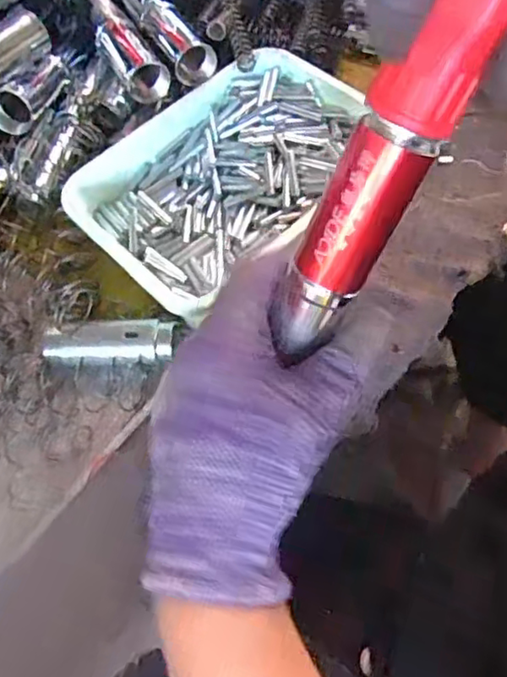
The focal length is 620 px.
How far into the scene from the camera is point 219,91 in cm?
38.0

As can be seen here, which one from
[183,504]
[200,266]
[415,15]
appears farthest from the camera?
[200,266]

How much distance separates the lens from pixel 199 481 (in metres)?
0.235

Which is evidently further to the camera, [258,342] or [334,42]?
[334,42]

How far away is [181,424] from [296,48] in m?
0.270

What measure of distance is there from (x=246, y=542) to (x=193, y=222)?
200mm

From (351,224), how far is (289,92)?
19.9 cm

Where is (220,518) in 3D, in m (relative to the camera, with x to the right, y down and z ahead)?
(-0.012, 0.064, 0.231)

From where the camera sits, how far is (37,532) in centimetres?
30.5

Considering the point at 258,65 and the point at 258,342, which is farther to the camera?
the point at 258,65

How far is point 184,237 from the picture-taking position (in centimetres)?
36.6

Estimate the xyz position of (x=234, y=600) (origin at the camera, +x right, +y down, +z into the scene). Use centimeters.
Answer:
(-0.7, 9.0, 22.6)

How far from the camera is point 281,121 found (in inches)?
14.65

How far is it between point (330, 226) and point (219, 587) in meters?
0.133

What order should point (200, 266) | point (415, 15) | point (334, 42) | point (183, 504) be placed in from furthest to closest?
point (334, 42)
point (200, 266)
point (183, 504)
point (415, 15)

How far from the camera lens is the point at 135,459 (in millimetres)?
324

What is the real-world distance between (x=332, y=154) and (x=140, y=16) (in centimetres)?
16.7

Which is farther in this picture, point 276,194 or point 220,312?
point 276,194

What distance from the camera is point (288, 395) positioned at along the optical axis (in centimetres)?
24.0

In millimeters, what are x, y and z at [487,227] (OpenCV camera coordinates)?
(139, -66, 362)

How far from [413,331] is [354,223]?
0.141 m

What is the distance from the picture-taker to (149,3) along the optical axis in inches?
15.51

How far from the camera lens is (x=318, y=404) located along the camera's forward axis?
24.2 centimetres
